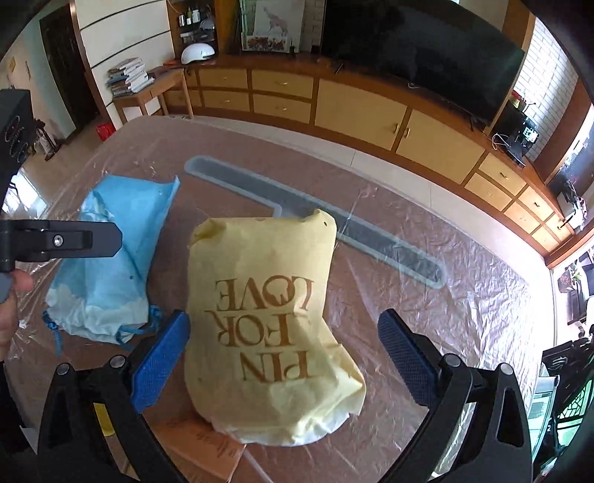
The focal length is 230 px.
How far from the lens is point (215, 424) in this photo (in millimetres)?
90

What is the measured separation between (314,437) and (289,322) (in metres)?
0.07

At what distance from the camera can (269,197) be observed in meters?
0.20

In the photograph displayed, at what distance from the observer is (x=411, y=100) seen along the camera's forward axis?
981 millimetres

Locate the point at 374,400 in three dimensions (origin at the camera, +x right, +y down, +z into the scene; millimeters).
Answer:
(62, 106, 127)

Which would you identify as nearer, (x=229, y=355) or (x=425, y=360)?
(x=425, y=360)

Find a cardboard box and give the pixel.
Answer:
[202, 450]

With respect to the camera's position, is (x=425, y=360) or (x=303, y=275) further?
(x=303, y=275)

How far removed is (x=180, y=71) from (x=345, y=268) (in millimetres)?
1888

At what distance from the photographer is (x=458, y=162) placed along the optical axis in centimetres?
112.2

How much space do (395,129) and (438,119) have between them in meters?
0.30

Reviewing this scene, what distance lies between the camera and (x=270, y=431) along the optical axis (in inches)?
3.27

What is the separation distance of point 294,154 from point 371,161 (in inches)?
53.95

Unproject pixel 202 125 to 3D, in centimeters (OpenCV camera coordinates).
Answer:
(-11.4, -16.8, 26.0)

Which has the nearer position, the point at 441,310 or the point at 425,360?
the point at 425,360

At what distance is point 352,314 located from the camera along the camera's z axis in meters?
0.16

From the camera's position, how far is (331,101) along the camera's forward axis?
1.20 metres

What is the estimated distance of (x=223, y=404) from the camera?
0.295ft
